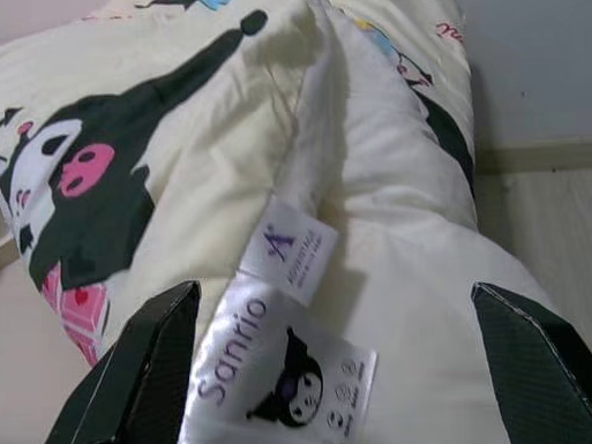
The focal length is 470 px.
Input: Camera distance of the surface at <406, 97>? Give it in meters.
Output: About 0.385 m
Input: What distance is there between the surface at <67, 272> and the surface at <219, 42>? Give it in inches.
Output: About 7.7 in
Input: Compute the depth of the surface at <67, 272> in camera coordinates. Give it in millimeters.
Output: About 264 mm
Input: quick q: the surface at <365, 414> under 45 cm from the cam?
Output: Yep
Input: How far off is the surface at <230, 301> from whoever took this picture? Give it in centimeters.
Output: About 20.3 cm
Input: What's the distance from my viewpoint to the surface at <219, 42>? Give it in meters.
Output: About 0.344 m
